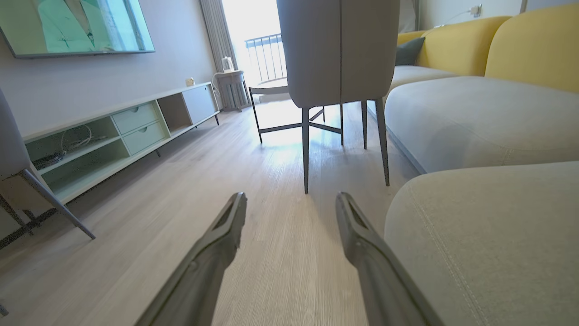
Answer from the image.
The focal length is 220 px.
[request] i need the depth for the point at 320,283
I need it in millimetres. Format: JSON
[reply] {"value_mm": 650}
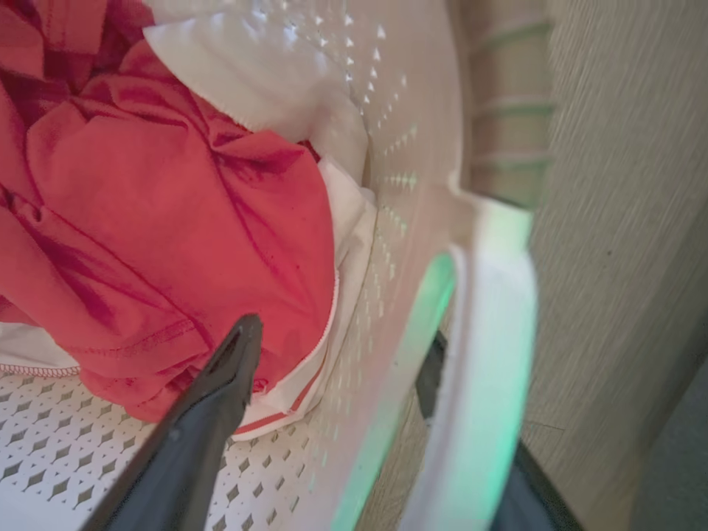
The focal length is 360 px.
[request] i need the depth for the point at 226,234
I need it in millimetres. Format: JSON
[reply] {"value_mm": 155}
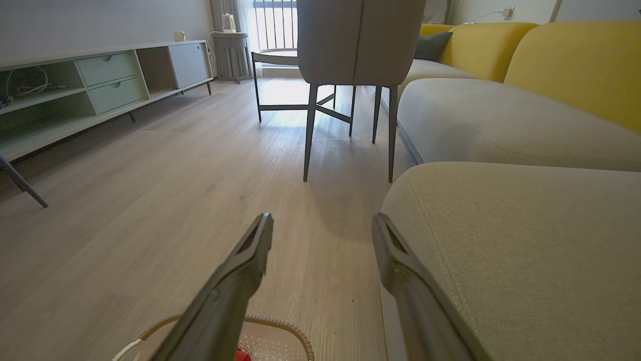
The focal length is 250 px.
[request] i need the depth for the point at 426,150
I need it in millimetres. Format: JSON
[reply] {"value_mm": 1023}
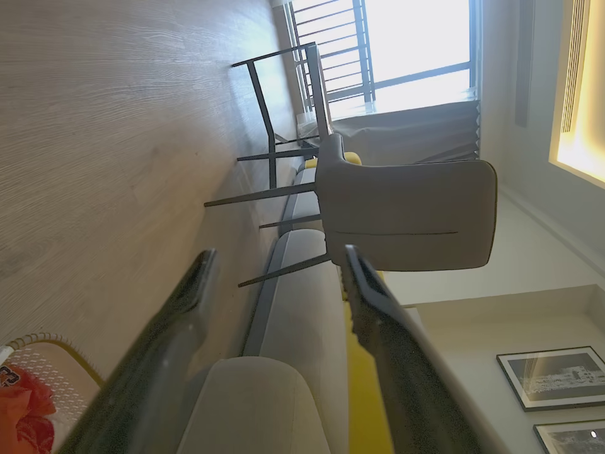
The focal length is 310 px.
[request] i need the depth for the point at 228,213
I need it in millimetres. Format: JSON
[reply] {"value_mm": 1323}
